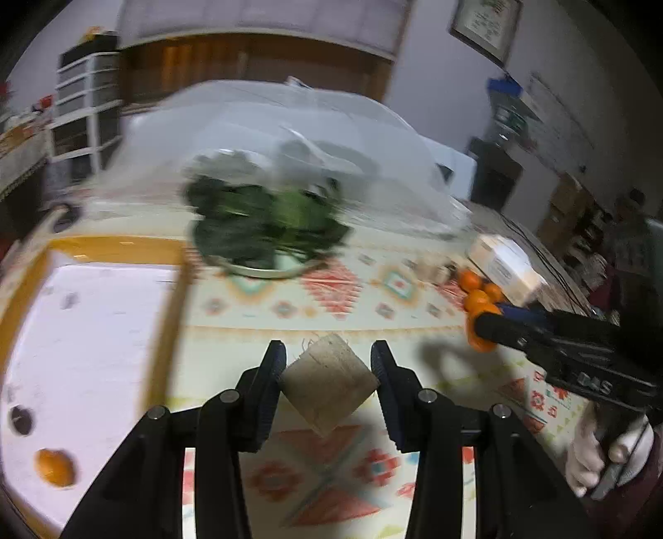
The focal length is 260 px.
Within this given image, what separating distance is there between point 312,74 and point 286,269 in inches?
52.74

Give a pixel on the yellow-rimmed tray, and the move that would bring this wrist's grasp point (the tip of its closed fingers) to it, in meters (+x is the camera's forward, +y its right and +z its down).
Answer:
(174, 299), offset (0.060, -0.133, -0.020)

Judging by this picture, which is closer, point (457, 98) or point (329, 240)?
point (329, 240)

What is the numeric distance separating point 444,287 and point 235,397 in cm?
33.6

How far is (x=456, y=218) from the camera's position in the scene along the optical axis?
0.422 m

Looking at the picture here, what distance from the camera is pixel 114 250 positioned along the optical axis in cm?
21.4

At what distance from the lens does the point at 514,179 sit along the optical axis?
1245 millimetres

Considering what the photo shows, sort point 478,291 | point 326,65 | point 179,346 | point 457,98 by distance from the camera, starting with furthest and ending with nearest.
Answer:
point 457,98, point 326,65, point 478,291, point 179,346

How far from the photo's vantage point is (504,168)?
1195 mm

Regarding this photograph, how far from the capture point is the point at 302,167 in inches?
13.87

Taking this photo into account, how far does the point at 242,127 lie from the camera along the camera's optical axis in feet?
1.283

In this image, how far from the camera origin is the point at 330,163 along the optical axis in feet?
1.513

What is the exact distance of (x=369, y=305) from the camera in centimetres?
28.5

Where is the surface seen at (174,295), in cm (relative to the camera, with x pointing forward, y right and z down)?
(19.0, -13.3, 1.2)

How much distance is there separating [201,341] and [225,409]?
6.33 inches

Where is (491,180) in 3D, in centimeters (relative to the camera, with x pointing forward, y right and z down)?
(125.2, 100.2, -62.2)

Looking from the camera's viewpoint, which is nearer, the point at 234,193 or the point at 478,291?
the point at 234,193

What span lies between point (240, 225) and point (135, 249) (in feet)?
0.422
